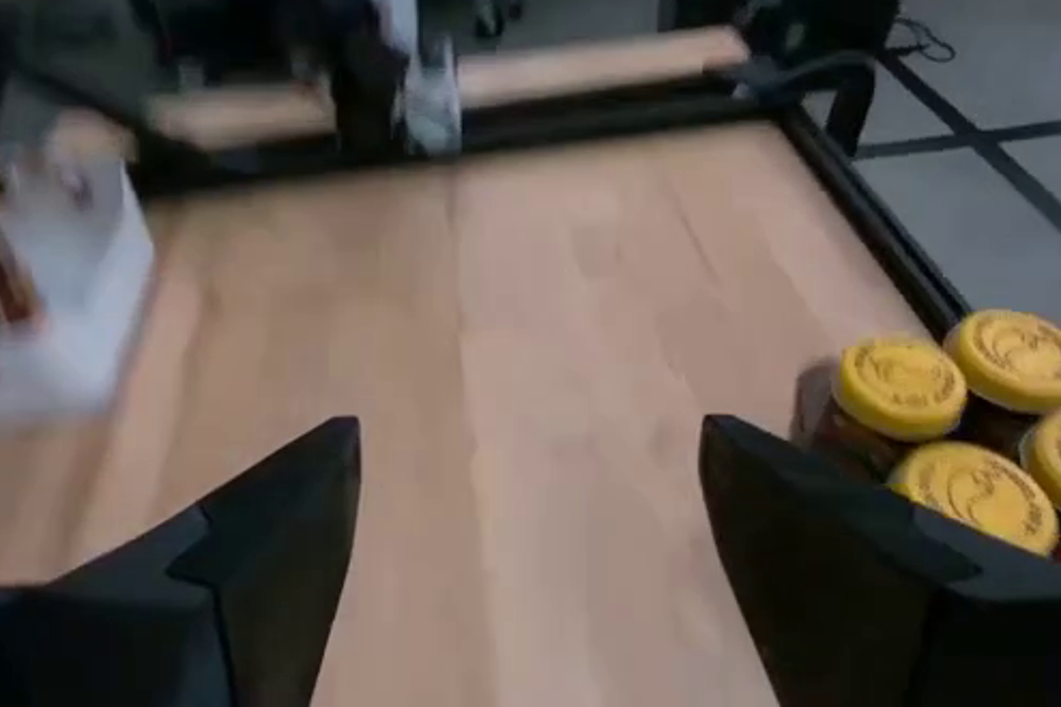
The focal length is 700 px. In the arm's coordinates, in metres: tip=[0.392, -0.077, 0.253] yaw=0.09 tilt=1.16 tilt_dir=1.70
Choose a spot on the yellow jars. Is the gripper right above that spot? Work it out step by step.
Yellow jars: at (978, 495)
Spot straight below the gripper: below the image
Error right in the image: about 0.160 m
Error up in the image: about 0.070 m
Image right, in the arm's axes = (cos(yaw), sin(yaw)) = (cos(0.09), sin(0.09)) = (0.996, 0.090)
Image up, in the arm's axes = (-sin(yaw), cos(yaw)) = (-0.090, 0.996)
Move = error right * image right + error up * image up = 0.160 * (0.996, 0.090) + 0.070 * (-0.090, 0.996) = (0.153, 0.084) m
New position = tip + move = (0.392, -0.077) + (0.153, 0.084) = (0.545, 0.007) m
Length of the move = sqrt(0.153^2 + 0.084^2) = 0.175 m
Lined up (within 0.02 m)? 0.175 >= 0.02, so no
